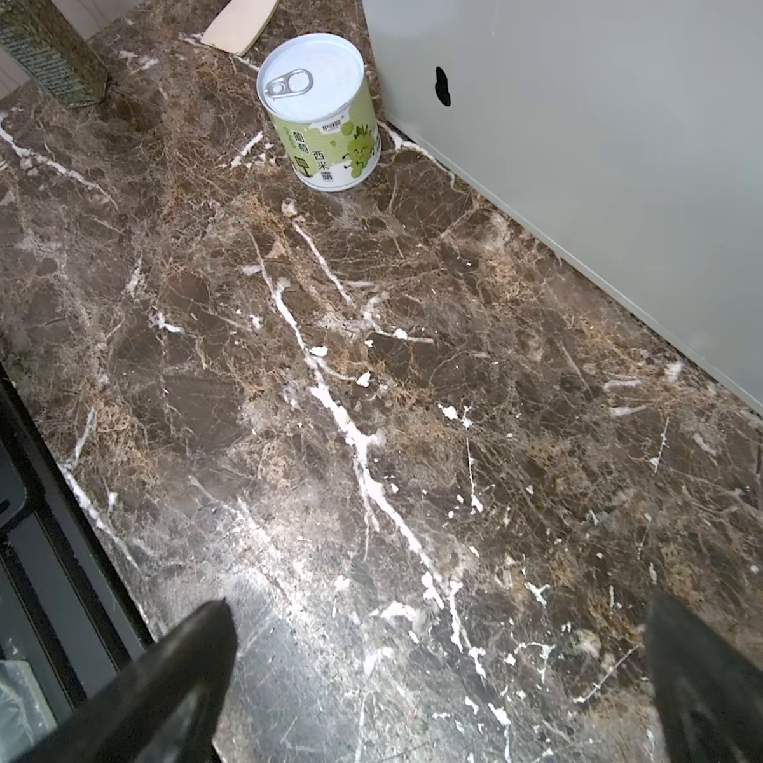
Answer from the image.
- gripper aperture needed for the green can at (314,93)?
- ~6.9 cm
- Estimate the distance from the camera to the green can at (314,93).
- ~29.0 cm
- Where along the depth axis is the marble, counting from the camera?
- ~28.2 cm
